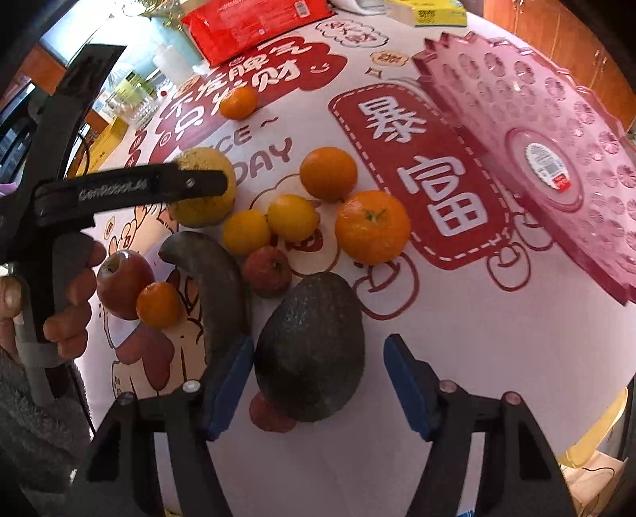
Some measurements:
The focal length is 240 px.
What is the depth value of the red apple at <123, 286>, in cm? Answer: About 16 centimetres
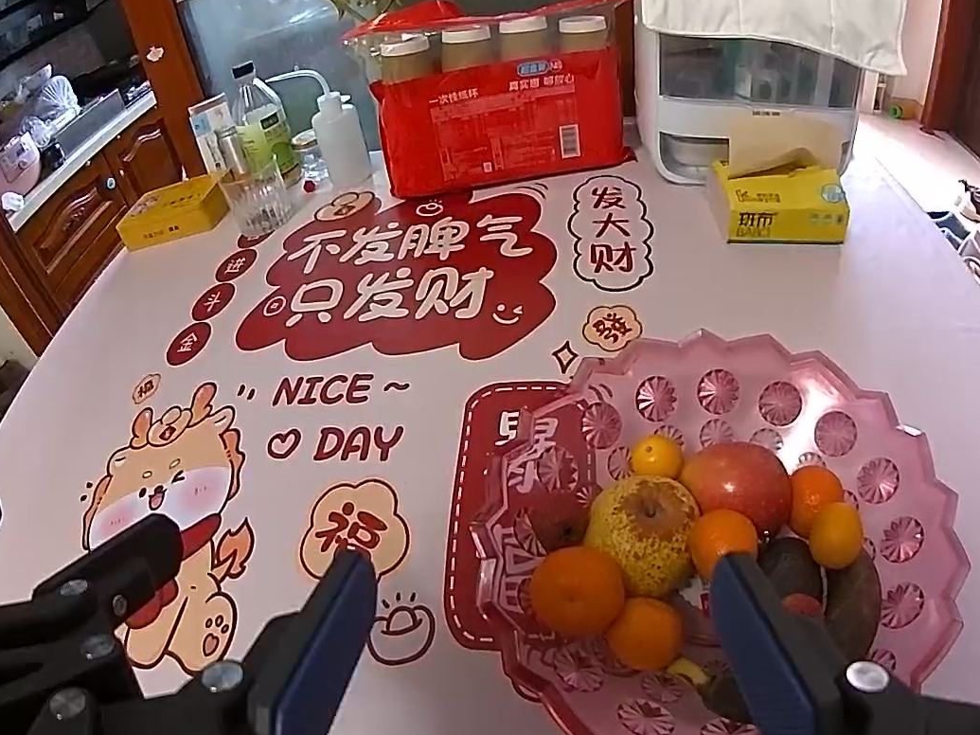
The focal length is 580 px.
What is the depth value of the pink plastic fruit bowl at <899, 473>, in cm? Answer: About 31 centimetres
